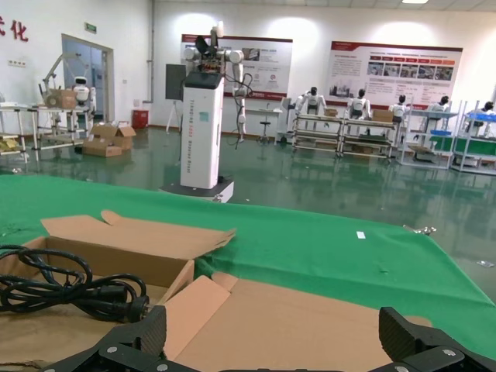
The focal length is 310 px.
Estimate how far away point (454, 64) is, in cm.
566.0
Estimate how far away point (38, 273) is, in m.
0.453
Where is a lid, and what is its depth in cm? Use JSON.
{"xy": [152, 238], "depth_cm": 55.9}
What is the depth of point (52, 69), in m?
4.857
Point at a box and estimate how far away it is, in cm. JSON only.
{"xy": [381, 115], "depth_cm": 574.3}
